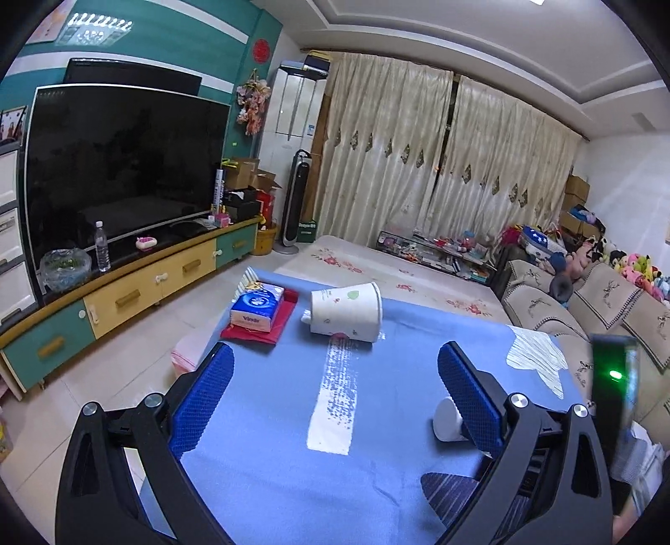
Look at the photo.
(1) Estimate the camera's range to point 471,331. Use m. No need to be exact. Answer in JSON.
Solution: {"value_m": 0.38}
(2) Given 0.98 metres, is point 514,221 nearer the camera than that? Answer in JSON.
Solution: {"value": false}
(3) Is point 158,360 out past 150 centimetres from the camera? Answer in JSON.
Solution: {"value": false}
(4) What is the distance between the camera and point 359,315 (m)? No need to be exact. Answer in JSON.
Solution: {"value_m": 0.30}
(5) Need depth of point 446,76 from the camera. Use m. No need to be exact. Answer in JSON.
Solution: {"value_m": 1.90}
